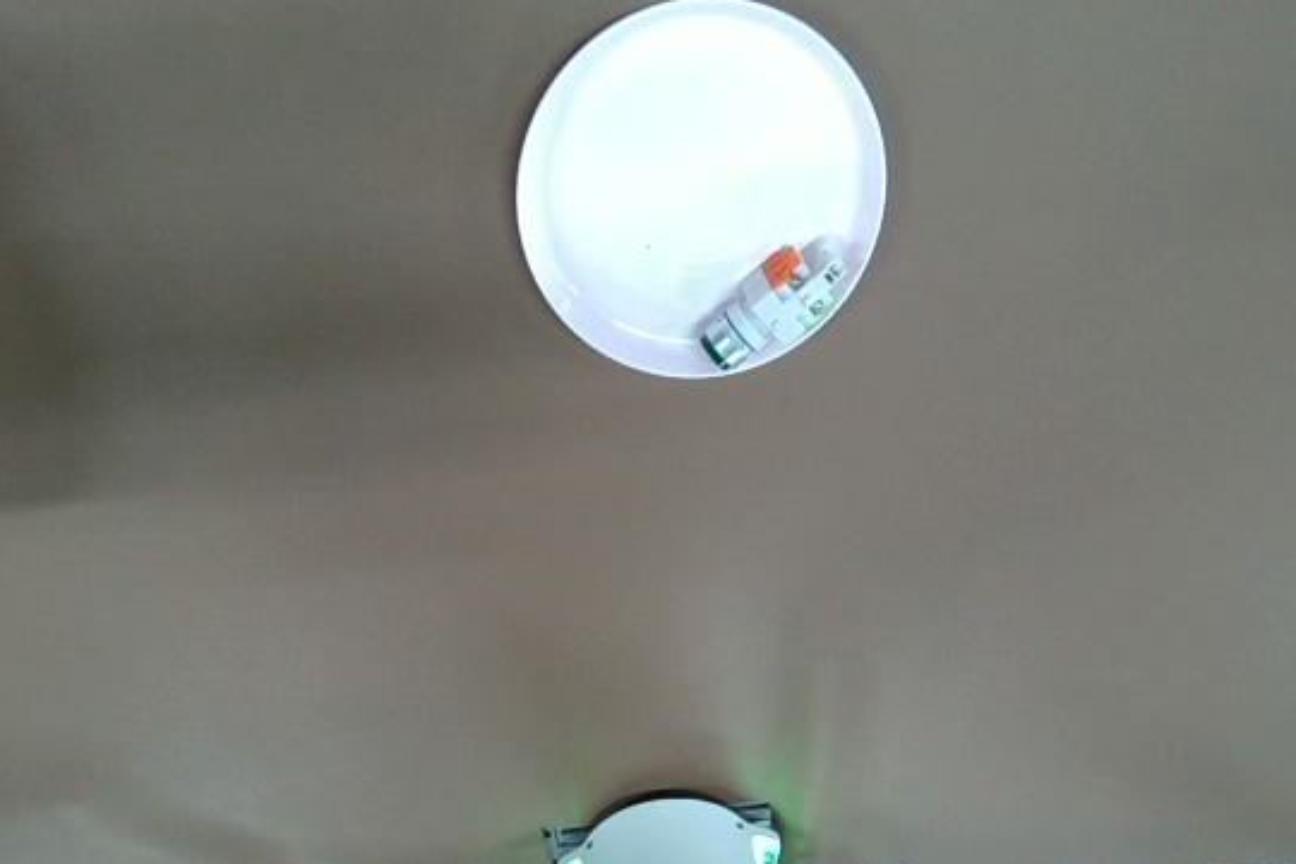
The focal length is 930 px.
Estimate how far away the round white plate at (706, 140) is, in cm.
45.8
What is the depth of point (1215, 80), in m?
0.463
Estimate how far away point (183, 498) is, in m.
0.557
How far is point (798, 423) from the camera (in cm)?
56.1
